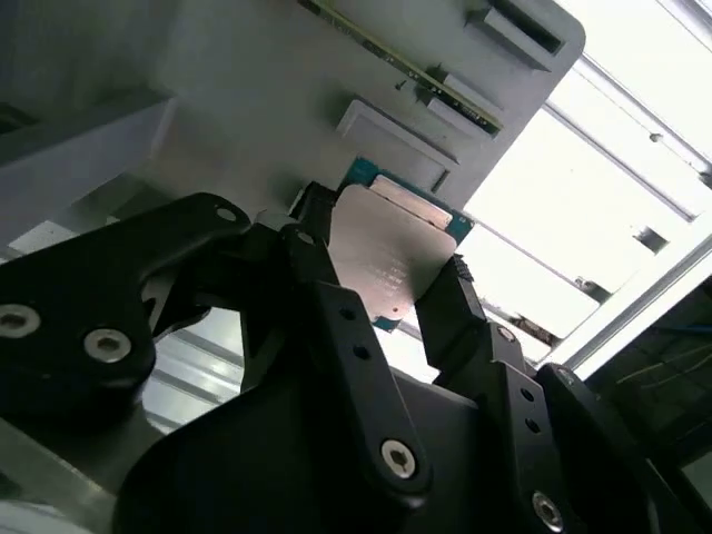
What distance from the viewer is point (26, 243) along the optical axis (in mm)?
237

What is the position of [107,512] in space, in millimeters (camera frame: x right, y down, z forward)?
(-31, 32, 55)

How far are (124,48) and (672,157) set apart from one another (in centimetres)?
26.0

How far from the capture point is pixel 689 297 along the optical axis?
1151 millimetres

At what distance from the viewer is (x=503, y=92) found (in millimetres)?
193

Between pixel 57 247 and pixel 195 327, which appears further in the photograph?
pixel 195 327

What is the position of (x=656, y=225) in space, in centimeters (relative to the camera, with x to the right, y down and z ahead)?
(16.1, -2.0, 23.2)

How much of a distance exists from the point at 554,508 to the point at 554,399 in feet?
0.144

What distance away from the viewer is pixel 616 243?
0.778 ft

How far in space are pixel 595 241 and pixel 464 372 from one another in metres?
0.162

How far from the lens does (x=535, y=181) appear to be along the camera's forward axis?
0.723 feet

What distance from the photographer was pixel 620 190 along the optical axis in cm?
22.3

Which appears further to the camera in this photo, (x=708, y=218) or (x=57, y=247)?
(x=708, y=218)

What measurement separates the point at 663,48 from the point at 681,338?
52.38 inches

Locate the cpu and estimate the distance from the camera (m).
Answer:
(388, 256), 0.148 m

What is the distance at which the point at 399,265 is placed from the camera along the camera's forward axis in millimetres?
150

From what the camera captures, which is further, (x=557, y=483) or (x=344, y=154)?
(x=344, y=154)

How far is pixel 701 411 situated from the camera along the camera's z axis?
135.6 centimetres
